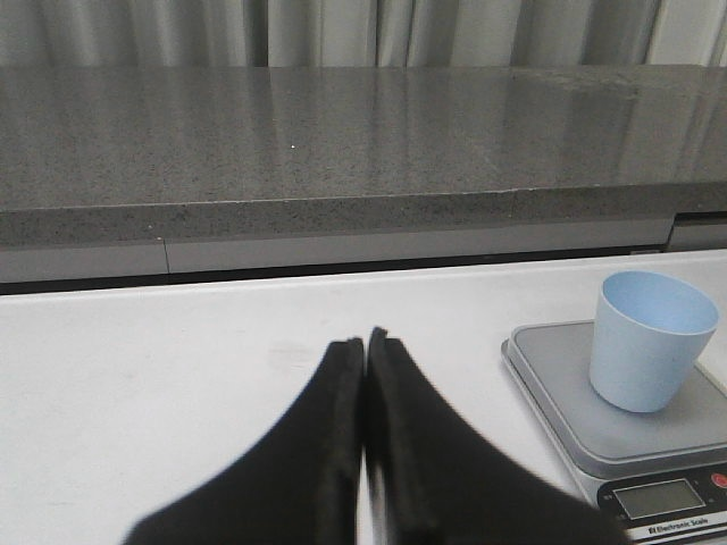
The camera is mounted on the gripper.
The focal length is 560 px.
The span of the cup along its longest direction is 0.100m.
